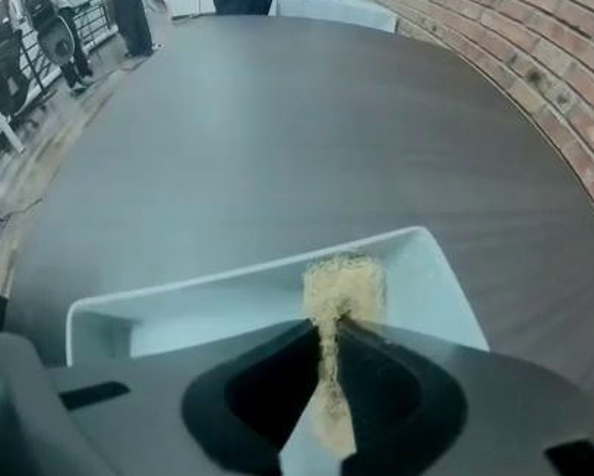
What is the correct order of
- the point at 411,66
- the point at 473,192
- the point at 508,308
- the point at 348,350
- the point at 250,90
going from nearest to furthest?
the point at 348,350, the point at 508,308, the point at 473,192, the point at 250,90, the point at 411,66

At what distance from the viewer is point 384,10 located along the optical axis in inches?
27.13

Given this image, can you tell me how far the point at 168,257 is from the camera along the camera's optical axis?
141 millimetres

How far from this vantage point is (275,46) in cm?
30.5

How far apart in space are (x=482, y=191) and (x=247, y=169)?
23.3 cm

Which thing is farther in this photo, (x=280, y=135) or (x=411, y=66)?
(x=411, y=66)

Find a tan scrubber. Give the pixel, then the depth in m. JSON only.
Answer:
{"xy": [340, 290], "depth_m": 0.117}

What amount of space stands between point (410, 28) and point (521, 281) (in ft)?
3.603

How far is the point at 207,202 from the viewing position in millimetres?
160

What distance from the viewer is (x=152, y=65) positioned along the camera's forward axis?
264mm

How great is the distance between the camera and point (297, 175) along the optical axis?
0.574ft

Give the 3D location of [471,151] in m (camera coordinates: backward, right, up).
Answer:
(-0.208, 0.214, 0.103)

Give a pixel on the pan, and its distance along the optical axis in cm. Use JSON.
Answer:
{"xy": [227, 296], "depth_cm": 11.7}

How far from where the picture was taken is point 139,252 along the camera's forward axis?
14.1 centimetres

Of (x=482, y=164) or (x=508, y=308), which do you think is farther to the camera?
(x=482, y=164)

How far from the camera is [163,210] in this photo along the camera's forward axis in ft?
0.510

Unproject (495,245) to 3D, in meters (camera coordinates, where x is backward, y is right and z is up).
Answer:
(-0.151, 0.175, -0.011)

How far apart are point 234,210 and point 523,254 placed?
26.0 centimetres

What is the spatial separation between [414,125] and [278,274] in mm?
238
